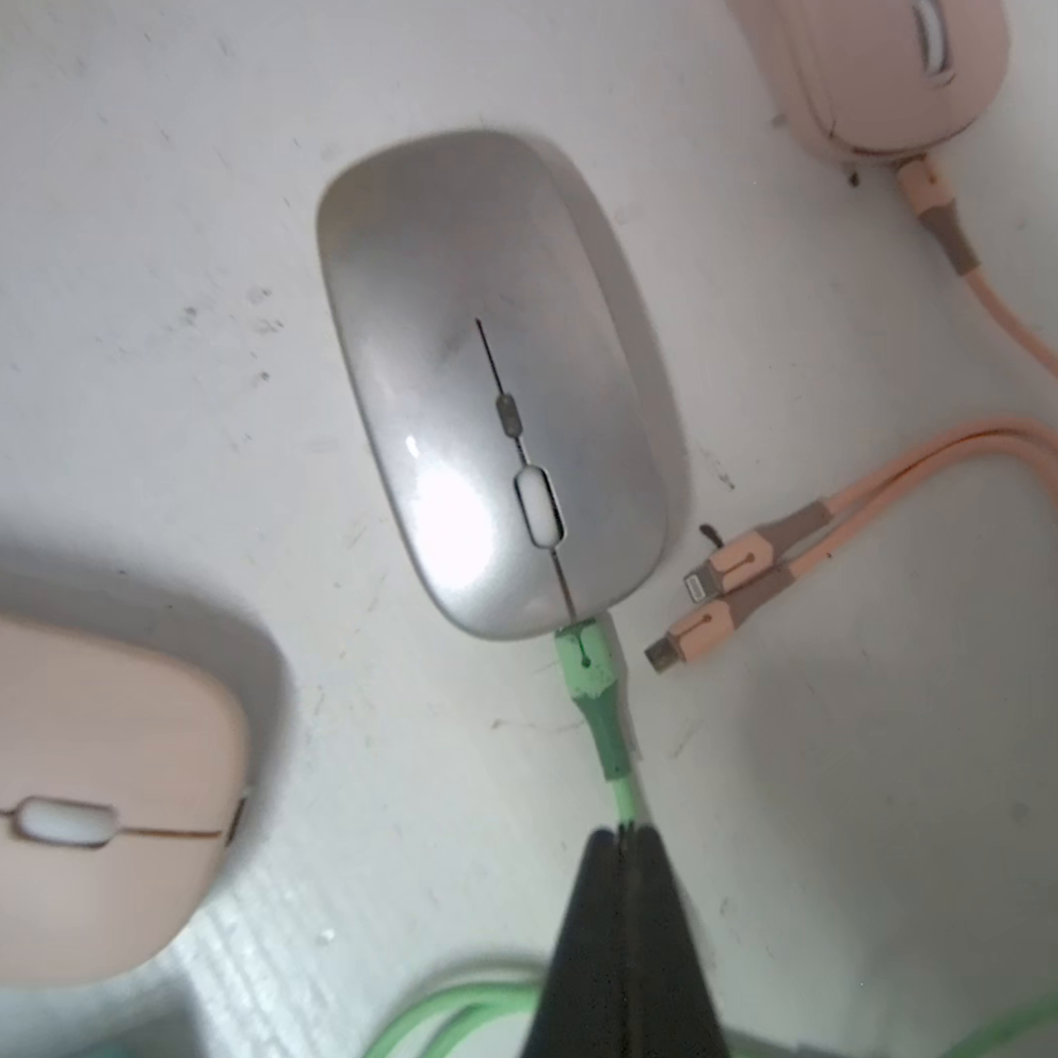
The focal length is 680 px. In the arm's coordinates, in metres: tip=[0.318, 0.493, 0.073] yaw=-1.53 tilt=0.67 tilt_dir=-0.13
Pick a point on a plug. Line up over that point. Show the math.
Plug: pixel (588, 667)
Spot straight below the gripper: (591, 773)
Offset right in the image ≈ -0.001 m
Offset up in the image ≈ 0.022 m
Image right, in the arm's axes = (cos(yaw), sin(yaw)) = (cos(-1.53), sin(-1.53)) = (0.041, -0.999)
Image up, in the arm's axes = (-sin(yaw), cos(yaw)) = (0.999, 0.041)
Move = offset right * image right + offset up * image up = -0.001 * (0.041, -0.999) + 0.022 * (0.999, 0.041) = (0.022, 0.002) m
Target = tip + move = (0.318, 0.493) + (0.022, 0.002) = (0.340, 0.495) m
Distance to move = sqrt(0.022^2 + 0.002^2) = 0.022 m
Lined up to begin with (within 0.02 m)? 0.022 >= 0.02, so no
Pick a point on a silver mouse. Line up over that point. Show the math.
Silver mouse: pixel (499, 382)
Spot straight below the gripper: (591, 773)
Offset right in the image ≈ -0.022 m
Offset up in the image ≈ 0.078 m
Image right, in the arm's axes = (cos(yaw), sin(yaw)) = (cos(-1.53), sin(-1.53)) = (0.041, -0.999)
Image up, in the arm's axes = (-sin(yaw), cos(yaw)) = (0.999, 0.041)
Move = offset right * image right + offset up * image up = -0.022 * (0.041, -0.999) + 0.078 * (0.999, 0.041) = (0.077, 0.025) m
Target = tip + move = (0.318, 0.493) + (0.077, 0.025) = (0.395, 0.518) m
Distance to move = sqrt(0.077^2 + 0.025^2) = 0.081 m
Lined up to begin with (within 0.02 m)? 0.081 >= 0.02, so no
